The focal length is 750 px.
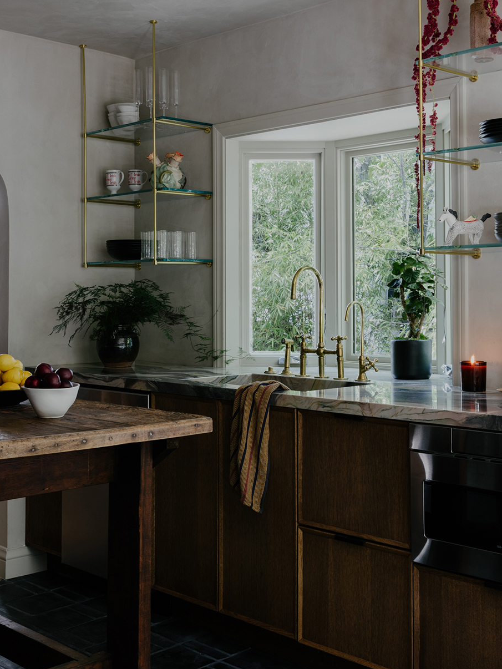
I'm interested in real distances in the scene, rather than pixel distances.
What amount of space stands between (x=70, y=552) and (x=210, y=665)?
3.71 ft

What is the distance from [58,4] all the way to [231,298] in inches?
62.6

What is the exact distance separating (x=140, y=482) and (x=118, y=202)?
240 cm

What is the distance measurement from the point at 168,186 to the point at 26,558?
80.0 inches

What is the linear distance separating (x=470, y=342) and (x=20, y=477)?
1.79 m

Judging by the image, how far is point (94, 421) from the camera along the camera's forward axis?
6.57 feet

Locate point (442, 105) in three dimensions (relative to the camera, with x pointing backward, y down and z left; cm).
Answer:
(-301, -92, -77)

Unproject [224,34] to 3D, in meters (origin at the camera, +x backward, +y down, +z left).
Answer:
(-3.78, -1.51, 0.13)

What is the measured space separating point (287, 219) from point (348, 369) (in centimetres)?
85

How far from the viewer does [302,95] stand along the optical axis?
11.4ft

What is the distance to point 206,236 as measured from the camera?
12.8ft

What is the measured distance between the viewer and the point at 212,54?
384 centimetres

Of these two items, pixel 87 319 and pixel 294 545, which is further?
pixel 87 319

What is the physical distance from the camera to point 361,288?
368 centimetres

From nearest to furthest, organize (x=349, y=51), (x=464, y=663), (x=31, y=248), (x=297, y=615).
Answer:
(x=464, y=663), (x=297, y=615), (x=349, y=51), (x=31, y=248)

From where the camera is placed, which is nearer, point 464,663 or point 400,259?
point 464,663

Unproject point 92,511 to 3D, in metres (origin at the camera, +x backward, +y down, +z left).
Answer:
(-3.48, 0.82, 0.74)

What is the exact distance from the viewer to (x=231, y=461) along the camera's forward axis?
281 centimetres

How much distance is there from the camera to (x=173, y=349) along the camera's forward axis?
408cm

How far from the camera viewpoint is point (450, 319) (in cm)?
313

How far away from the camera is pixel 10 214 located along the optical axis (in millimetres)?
3777

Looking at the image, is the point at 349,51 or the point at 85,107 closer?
the point at 349,51

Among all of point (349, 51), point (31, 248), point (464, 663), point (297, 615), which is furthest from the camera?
point (31, 248)
